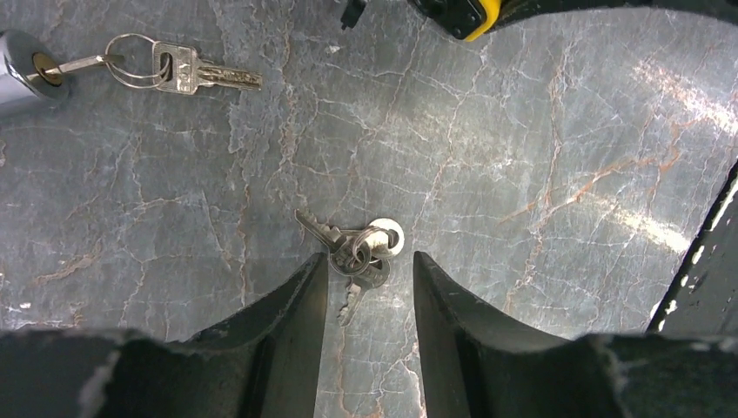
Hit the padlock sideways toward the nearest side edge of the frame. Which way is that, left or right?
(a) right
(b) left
(b)
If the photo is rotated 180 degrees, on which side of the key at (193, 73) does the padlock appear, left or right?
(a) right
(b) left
(a)
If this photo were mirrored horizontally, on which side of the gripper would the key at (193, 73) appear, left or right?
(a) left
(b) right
(b)
